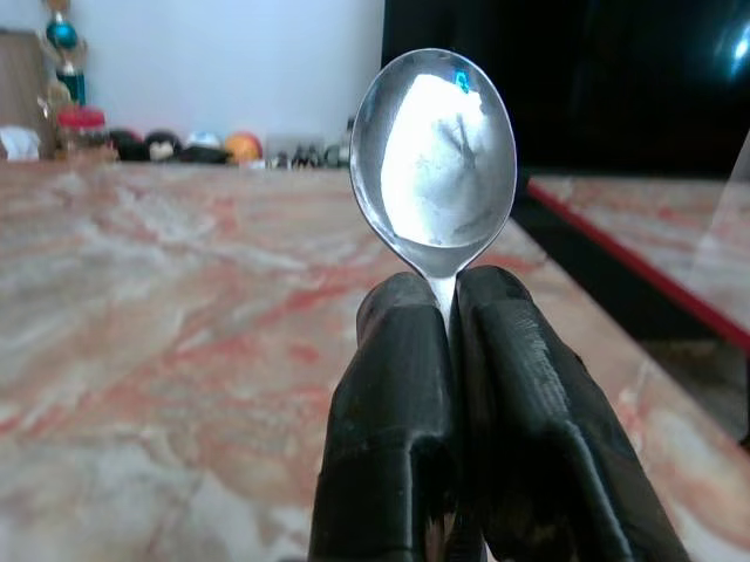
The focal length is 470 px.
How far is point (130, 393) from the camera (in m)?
0.29
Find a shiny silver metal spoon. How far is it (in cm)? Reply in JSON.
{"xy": [435, 158], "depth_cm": 11.5}
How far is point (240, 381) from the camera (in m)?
0.31
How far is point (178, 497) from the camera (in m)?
0.23
